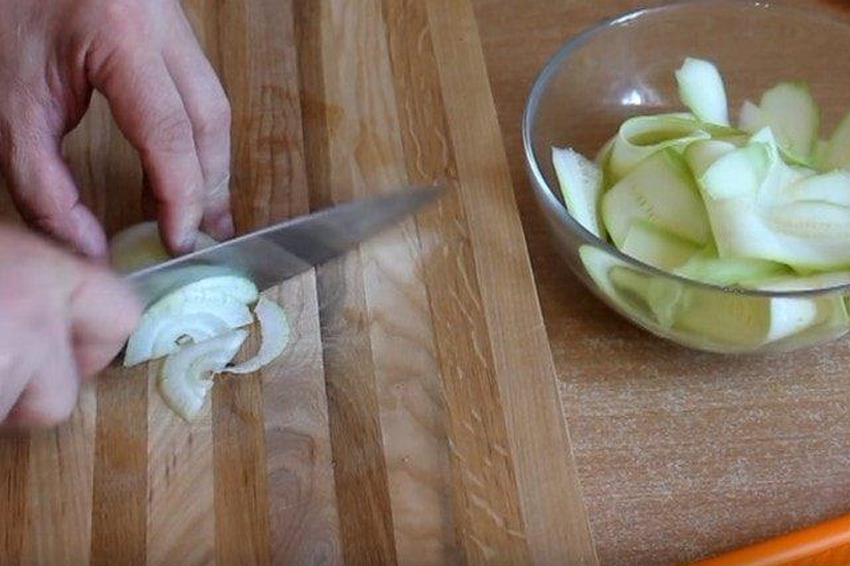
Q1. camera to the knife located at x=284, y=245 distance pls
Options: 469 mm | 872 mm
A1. 872 mm

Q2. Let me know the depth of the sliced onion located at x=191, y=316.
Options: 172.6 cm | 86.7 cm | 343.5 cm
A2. 86.7 cm

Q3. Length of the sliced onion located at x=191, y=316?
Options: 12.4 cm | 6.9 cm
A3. 6.9 cm

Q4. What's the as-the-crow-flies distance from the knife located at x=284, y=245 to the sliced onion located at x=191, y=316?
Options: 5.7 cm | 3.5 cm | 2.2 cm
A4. 5.7 cm

